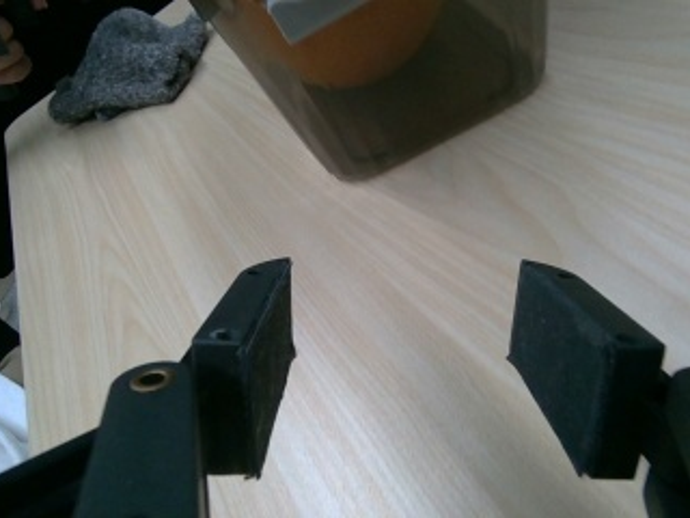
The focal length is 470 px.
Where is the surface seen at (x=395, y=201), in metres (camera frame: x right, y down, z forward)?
(0.025, -0.028, 0.228)

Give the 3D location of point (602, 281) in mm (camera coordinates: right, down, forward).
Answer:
(92, 8, 164)

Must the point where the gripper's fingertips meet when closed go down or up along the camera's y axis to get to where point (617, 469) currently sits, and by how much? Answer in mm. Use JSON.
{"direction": "down", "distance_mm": 27}

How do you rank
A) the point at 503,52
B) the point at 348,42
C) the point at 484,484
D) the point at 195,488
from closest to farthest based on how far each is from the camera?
the point at 195,488 < the point at 484,484 < the point at 348,42 < the point at 503,52

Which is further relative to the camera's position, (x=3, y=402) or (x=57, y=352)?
(x=3, y=402)

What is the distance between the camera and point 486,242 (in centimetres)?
19.3

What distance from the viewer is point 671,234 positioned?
6.41 inches

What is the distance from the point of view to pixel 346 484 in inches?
6.31

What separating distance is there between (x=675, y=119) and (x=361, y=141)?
13.3cm

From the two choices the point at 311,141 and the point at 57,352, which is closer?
the point at 311,141

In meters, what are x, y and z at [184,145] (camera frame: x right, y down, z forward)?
(-0.120, -0.085, 0.353)

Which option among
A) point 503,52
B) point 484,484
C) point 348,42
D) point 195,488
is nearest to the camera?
point 195,488

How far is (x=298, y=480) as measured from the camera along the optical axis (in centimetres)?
16.8

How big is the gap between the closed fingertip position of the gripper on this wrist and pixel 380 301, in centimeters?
8.7

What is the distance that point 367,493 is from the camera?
0.156 meters

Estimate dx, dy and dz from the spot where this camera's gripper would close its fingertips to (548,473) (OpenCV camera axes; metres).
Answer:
(0.049, 0.057, 0.025)

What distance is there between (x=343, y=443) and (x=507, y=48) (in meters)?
0.183

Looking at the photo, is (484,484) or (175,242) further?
(175,242)

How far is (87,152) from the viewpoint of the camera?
1.373 feet

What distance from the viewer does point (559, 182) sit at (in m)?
0.195

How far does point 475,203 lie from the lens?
207 millimetres

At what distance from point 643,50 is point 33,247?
413 mm

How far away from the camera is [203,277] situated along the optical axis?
255 mm

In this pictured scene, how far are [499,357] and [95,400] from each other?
0.640 feet

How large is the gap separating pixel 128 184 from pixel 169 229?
8.6 cm

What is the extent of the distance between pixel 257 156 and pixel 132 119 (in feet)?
0.608

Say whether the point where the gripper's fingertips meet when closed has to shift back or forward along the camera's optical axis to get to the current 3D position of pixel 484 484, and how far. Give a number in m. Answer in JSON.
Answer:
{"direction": "forward", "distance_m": 0.031}
